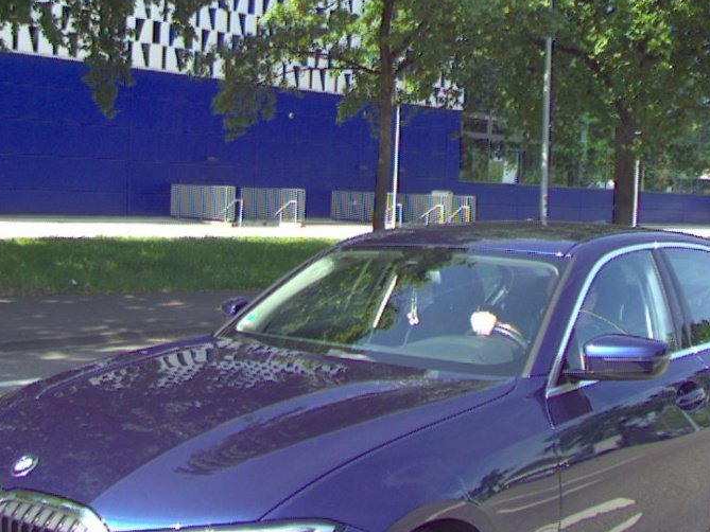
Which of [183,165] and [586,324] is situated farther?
[183,165]

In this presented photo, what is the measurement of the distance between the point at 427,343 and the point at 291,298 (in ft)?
2.89

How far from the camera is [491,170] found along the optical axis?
1930 inches

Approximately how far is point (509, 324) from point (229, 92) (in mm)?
18671

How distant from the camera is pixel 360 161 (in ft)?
138

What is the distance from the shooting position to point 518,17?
70.3ft

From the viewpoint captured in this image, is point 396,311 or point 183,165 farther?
point 183,165

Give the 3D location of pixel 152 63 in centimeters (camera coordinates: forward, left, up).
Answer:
(3377, 665, 644)

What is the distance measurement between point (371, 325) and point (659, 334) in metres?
1.45

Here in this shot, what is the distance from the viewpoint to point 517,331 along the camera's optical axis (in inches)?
167

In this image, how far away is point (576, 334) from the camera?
431 centimetres

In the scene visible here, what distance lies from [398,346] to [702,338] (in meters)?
1.40

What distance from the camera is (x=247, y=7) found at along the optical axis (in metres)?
36.9

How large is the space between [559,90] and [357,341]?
23833 millimetres

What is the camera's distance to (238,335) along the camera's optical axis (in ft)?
14.2

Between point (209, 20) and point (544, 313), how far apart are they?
33314 millimetres

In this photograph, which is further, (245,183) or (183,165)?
(245,183)

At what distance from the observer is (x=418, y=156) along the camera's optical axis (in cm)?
4488

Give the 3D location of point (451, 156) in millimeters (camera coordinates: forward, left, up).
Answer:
(46612, -3997, 4616)

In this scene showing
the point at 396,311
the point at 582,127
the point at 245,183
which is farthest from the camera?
the point at 245,183

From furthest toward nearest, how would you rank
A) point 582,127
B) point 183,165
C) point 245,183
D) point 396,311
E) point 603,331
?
point 245,183, point 183,165, point 582,127, point 396,311, point 603,331

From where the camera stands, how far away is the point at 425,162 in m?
45.2

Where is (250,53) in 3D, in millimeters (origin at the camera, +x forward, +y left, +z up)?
(21199, 2139, 4171)
